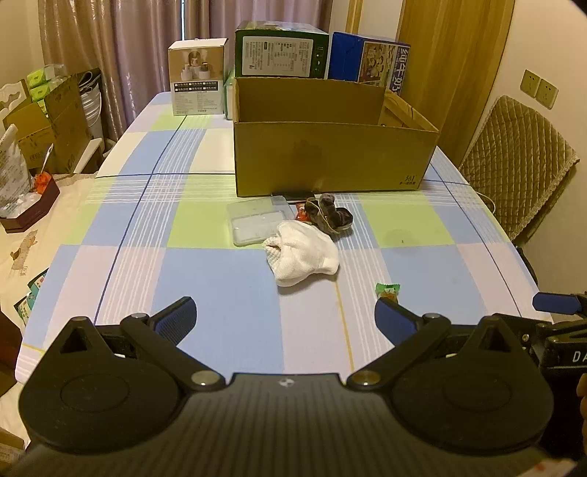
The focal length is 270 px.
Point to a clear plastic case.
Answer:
(257, 220)

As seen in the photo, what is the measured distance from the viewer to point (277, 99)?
0.510 meters

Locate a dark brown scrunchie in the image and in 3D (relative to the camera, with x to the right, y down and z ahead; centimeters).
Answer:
[330, 215], at (5.7, -2.2, 34.8)

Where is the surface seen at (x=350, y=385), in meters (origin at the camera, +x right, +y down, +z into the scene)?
(0.016, 0.037, 0.058)

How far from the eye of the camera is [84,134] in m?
1.073

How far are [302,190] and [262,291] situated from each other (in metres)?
0.189

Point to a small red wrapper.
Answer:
[302, 215]

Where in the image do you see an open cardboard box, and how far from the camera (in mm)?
(330,158), 392 mm

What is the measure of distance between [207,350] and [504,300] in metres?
0.421

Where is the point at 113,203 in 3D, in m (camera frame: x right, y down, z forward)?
(-0.290, -0.050, 0.390)

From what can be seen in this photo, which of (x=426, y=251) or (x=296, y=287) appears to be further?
(x=426, y=251)

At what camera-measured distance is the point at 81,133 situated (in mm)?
1036

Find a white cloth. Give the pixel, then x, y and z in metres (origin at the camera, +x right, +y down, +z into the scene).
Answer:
[303, 257], at (0.018, 0.027, 0.298)

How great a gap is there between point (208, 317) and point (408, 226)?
324mm

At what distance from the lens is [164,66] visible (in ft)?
4.182

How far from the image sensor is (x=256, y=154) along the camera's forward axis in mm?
367

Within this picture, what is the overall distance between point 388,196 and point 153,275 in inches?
15.56

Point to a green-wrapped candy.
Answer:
[387,292]

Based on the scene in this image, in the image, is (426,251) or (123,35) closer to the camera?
(426,251)

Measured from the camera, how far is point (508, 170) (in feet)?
2.360

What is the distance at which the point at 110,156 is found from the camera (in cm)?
48.0

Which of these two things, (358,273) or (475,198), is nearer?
(358,273)

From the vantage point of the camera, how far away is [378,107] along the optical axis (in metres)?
0.550
